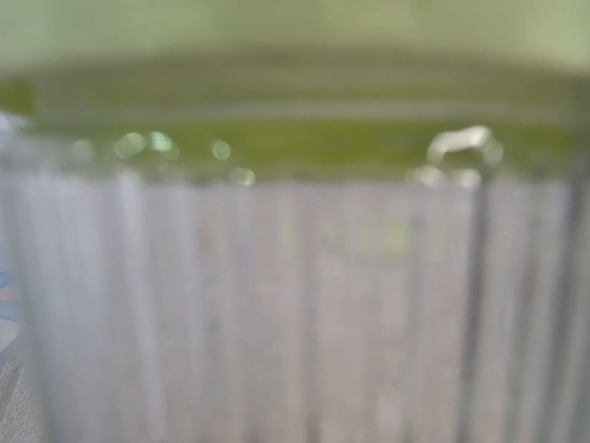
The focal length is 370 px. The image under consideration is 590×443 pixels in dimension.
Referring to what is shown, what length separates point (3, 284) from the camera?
0.524 meters

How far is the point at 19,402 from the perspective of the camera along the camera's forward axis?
43.3 centimetres

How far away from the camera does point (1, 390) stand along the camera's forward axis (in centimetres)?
44.9

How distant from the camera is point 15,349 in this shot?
495 millimetres

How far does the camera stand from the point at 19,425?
0.412 metres
